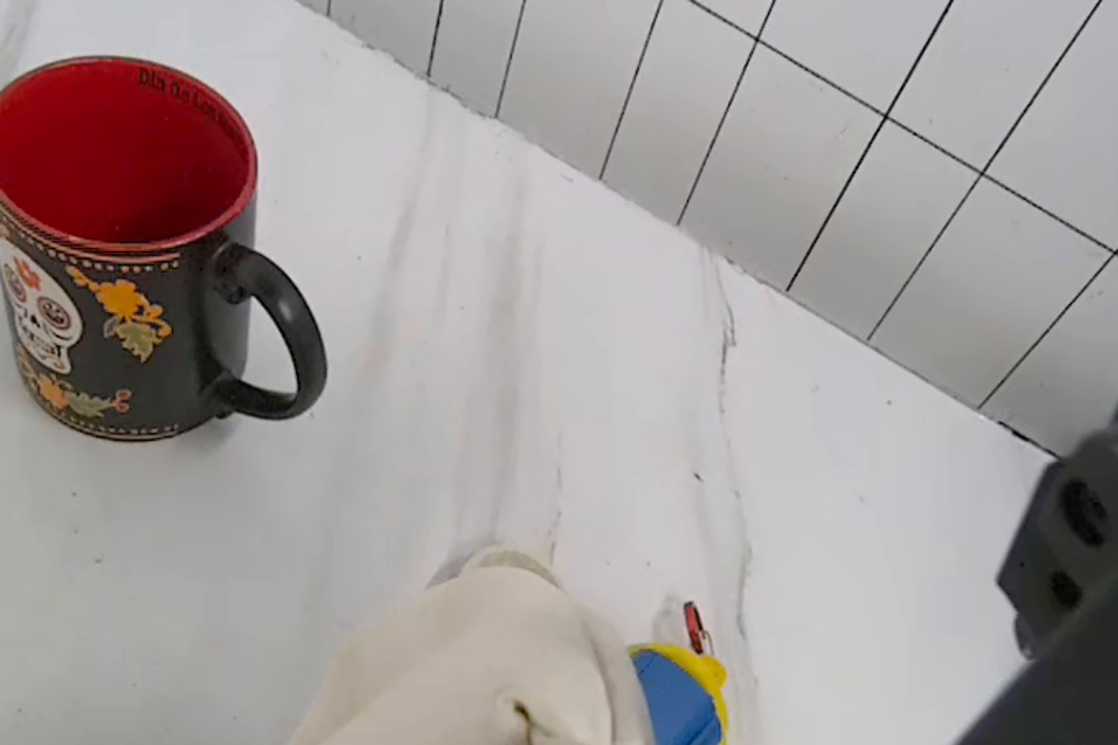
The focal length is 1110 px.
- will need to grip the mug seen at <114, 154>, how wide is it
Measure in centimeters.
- 9.5 centimeters
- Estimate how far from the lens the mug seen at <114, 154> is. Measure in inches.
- 18.0 inches
